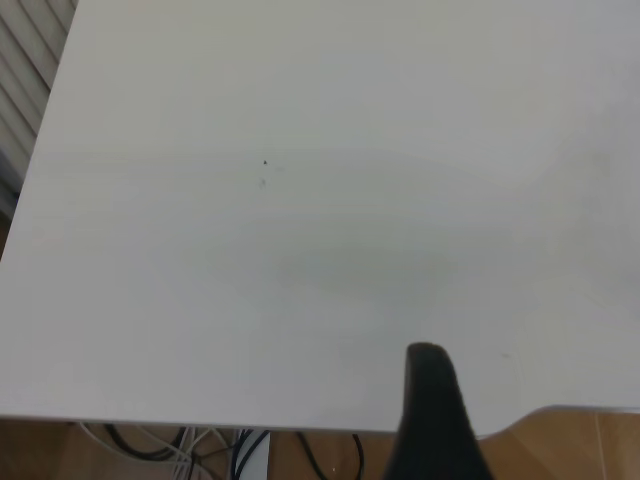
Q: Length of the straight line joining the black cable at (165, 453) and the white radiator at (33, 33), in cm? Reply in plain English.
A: Around 90.1 cm.
